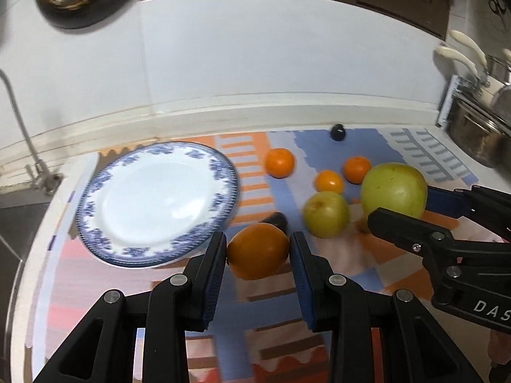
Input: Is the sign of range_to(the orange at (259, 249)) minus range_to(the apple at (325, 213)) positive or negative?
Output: negative
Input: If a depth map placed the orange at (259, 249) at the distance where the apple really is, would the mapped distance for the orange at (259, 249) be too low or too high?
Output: too high
